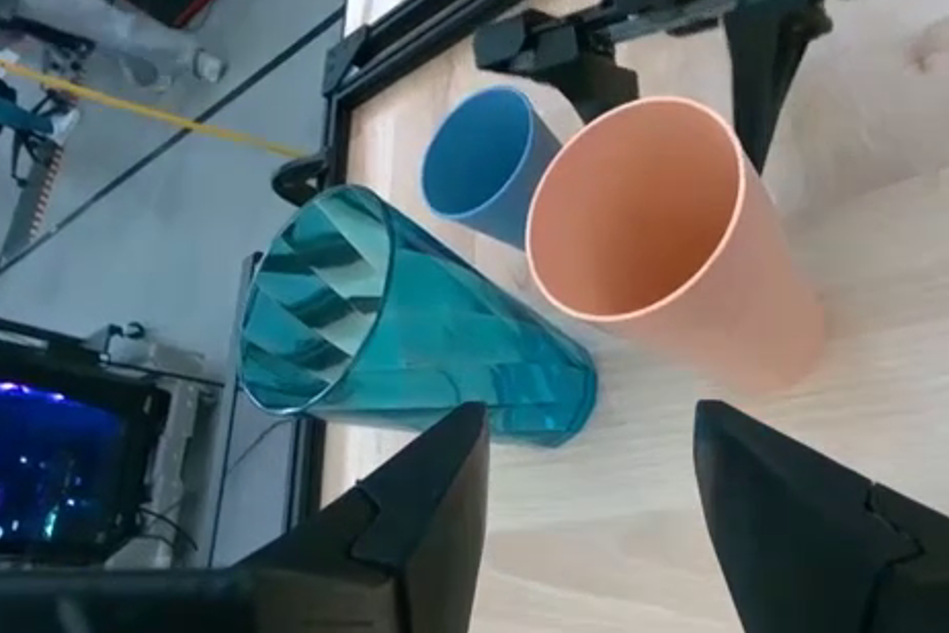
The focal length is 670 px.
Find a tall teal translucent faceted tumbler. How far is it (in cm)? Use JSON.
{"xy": [386, 334], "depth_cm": 22.4}
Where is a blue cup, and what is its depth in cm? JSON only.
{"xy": [494, 146], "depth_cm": 39.4}
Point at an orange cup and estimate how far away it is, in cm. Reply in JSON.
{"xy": [654, 238], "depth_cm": 25.1}
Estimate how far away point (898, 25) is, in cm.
35.6
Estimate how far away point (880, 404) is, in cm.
26.4
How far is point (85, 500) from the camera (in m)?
1.976
